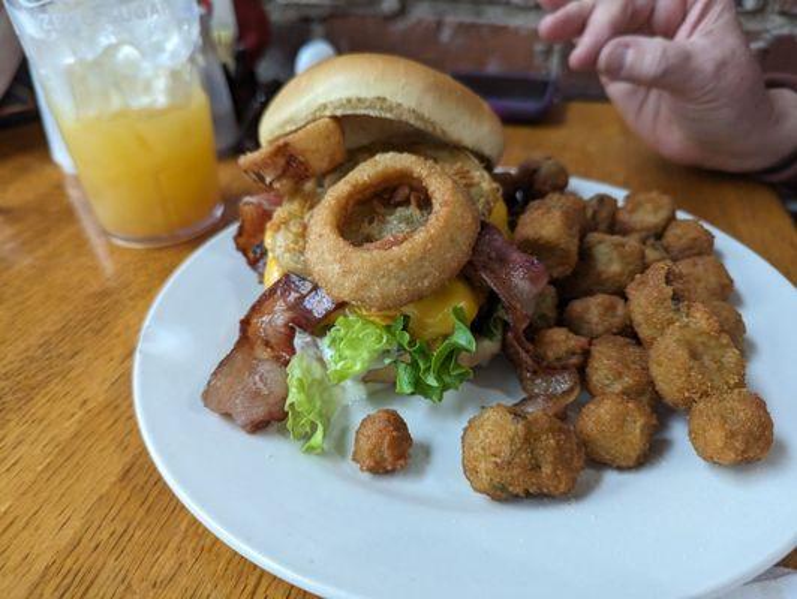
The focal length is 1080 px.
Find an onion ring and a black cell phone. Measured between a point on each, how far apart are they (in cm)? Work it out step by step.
Onion ring: at (393, 259), depth: about 44.3 cm
Black cell phone: at (514, 93), depth: about 73.7 cm
Difference across the image: about 14.9 cm
Depth difference = 73.7 - 44.3 = 29.4 cm
Total distance = sqrt(difference across the image^2 + depth difference^2) = sqrt(14.9^2 + 29.4^2) = 33.0 cm
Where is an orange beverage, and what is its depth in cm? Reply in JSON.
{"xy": [147, 168], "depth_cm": 56.8}
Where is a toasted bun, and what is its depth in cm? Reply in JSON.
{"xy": [385, 102], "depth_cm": 47.8}
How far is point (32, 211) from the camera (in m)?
0.636
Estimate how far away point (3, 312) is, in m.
0.536
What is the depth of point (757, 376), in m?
0.455
